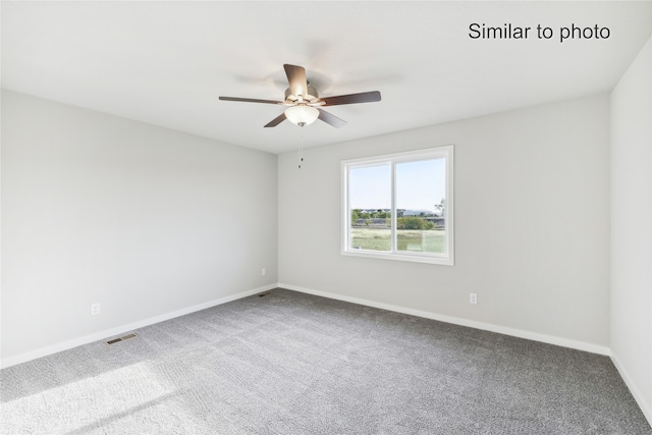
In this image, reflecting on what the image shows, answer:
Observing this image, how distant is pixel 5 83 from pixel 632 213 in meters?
5.24

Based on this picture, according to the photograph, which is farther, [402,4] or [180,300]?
[180,300]

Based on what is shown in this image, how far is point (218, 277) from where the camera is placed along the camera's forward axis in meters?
4.38

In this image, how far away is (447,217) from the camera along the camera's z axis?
362 centimetres

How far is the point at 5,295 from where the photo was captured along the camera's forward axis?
257 cm

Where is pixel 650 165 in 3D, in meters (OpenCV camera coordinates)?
(2.15, -0.34, 1.91)

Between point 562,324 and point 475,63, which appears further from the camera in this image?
point 562,324

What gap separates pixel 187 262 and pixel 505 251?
4.01 metres

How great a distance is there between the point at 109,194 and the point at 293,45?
2.73 m

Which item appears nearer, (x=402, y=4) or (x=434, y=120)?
(x=402, y=4)

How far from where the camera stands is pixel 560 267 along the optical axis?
2932mm

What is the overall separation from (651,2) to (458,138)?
1.96 m

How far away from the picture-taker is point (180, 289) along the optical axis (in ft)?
12.9

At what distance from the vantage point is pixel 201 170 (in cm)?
415

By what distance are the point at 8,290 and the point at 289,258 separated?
3.42m

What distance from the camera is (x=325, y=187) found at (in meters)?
4.73

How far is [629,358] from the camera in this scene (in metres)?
2.26

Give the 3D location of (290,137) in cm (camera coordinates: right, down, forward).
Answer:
(-51, -117, 420)

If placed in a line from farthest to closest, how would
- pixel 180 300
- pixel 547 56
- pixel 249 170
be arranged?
1. pixel 249 170
2. pixel 180 300
3. pixel 547 56

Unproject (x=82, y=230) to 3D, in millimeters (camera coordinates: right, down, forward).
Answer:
(-2573, 140, 3039)

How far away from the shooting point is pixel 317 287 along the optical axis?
191 inches

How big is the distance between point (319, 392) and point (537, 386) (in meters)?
1.70

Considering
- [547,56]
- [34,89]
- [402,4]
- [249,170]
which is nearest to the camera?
[402,4]
